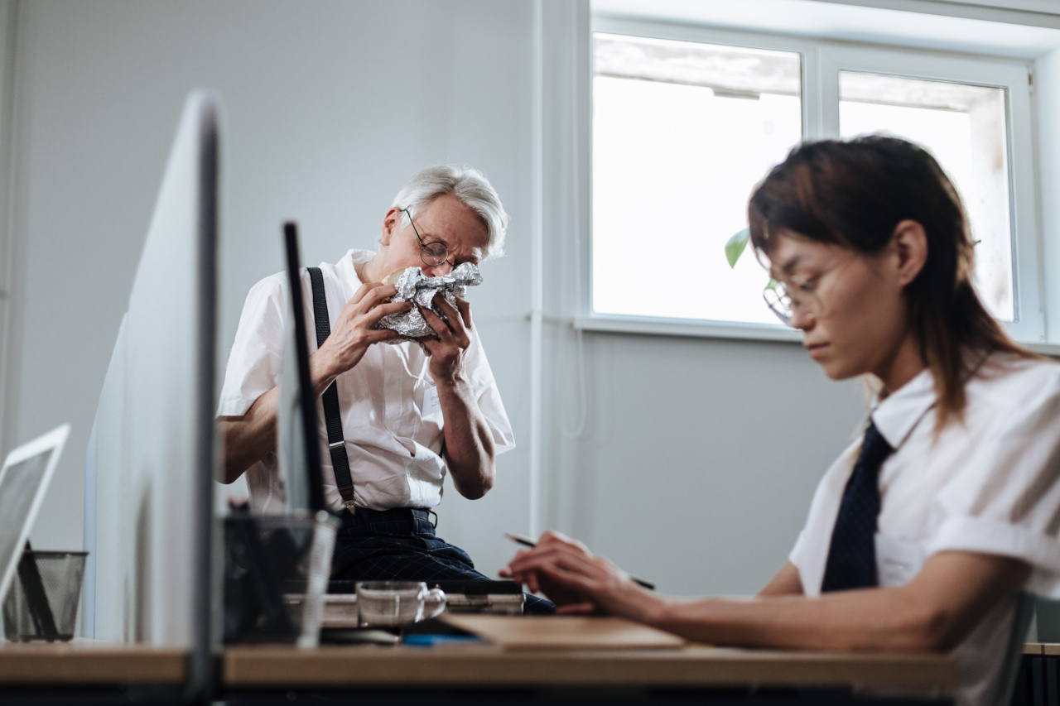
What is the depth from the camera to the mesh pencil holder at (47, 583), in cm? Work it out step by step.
Edges: (45, 550), (45, 639)
True size parallel to the image plane ≈ 11.5 cm
Size in pixels = 639 − 550 = 89 px
Focal length ≈ 990 px
Distance from the camera = focal length × true size / size in pixels = 990 × 11.5 / 89 = 127.9 cm
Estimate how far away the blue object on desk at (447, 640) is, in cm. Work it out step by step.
Edges: (402, 640), (482, 640)
True size parallel to the image plane ≈ 6.3 cm
Size in pixels = 482 − 402 = 80 px
Distance from the camera = focal length × true size / size in pixels = 990 × 6.3 / 80 = 78.0 cm
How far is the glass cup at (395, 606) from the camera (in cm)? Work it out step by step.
Edges: (356, 603), (445, 603)
True size parallel to the image plane ≈ 9.6 cm
Size in pixels = 445 − 356 = 89 px
Distance from the camera = focal length × true size / size in pixels = 990 × 9.6 / 89 = 106.8 cm
